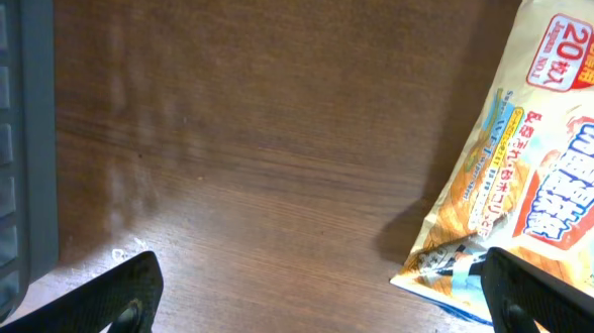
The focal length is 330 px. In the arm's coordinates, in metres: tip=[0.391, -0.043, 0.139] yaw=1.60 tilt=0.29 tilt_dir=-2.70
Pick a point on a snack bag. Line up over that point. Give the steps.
Snack bag: at (543, 190)
Where the gripper would land: (347, 161)
Gap right in the picture ≈ 0.118 m
Gap up in the picture ≈ -0.005 m
Picture right, in the arm's axes = (cos(yaw), sin(yaw)) = (cos(1.60), sin(1.60)) = (-0.029, 1.000)
Picture up, in the arm's axes = (-sin(yaw), cos(yaw)) = (-1.000, -0.029)
Move = gap right · picture right + gap up · picture up = 0.118 · (-0.029, 1.000) + (-0.005) · (-1.000, -0.029) = (0.002, 0.118) m
Target = tip + move = (0.391, -0.043) + (0.002, 0.118) = (0.393, 0.075) m
Length of the move = √(0.002² + 0.118²) = 0.118 m
Lined up already (within 0.02 m)? 0.118 ≥ 0.02, so no
